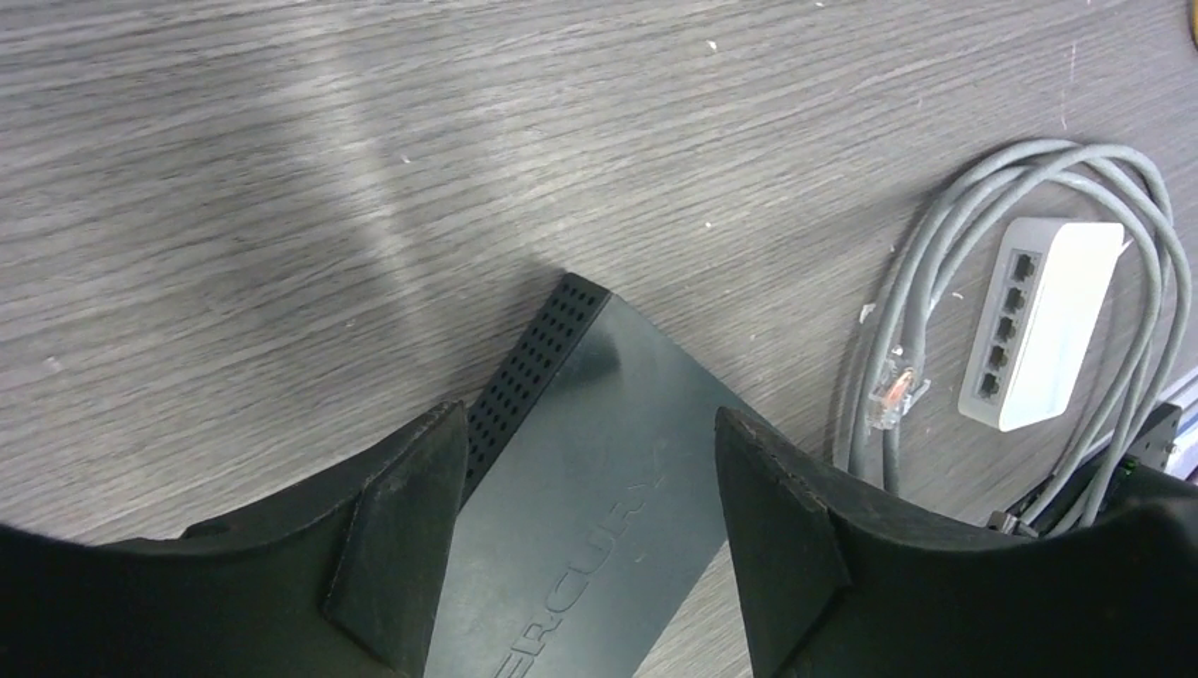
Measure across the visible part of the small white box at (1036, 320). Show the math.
Physical size ≈ 10.2 cm
Edges: (1000, 430), (1070, 221)
Size in the image = √((1070 - 1000)² + (430 - 221)²) = 220 px
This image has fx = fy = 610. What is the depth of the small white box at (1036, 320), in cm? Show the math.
Distance = focal length × physical size / size in the image = 610 × 10.2 / 220 = 28.3 cm
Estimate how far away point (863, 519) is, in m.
0.076
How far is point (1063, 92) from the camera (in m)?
0.275
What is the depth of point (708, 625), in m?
0.265
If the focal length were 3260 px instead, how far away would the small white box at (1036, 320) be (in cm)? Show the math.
Distance = focal length × physical size / size in the image = 3260 × 10.2 / 220 = 151.1 cm
